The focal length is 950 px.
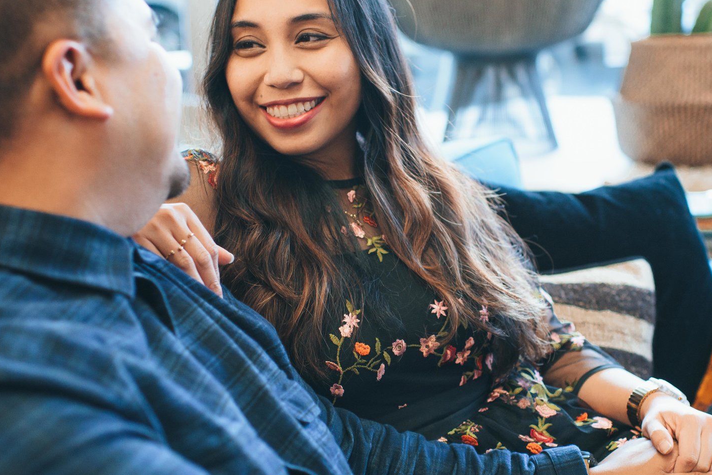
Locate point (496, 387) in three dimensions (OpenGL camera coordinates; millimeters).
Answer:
(204, -219, -1365)

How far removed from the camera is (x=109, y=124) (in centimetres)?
79

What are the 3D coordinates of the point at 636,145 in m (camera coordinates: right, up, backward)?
(0.97, 0.32, -3.27)

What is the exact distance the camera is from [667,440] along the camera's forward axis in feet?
3.66

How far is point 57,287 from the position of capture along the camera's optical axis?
2.46 ft

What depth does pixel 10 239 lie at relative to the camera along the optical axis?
73cm

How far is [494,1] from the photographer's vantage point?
340 cm

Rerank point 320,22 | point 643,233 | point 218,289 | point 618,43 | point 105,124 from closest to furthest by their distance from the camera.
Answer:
1. point 105,124
2. point 218,289
3. point 320,22
4. point 643,233
5. point 618,43

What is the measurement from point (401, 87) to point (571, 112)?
325cm

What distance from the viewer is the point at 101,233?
2.55 feet

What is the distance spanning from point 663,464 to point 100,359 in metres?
0.73

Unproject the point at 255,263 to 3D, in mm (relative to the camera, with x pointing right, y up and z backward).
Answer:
(-132, -35, -1274)

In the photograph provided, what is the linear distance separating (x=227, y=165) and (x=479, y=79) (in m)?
2.51

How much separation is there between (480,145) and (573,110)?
276 centimetres

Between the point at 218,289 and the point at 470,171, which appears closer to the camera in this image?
the point at 218,289

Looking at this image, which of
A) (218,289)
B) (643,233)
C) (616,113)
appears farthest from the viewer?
(616,113)

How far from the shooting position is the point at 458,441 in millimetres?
1239

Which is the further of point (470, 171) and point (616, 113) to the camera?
point (616, 113)

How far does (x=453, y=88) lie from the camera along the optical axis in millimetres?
3782

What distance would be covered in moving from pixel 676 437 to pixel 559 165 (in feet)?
8.71

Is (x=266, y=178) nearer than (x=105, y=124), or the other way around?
(x=105, y=124)

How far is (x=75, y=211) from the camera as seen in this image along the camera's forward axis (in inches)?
30.7

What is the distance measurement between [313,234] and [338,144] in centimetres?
18
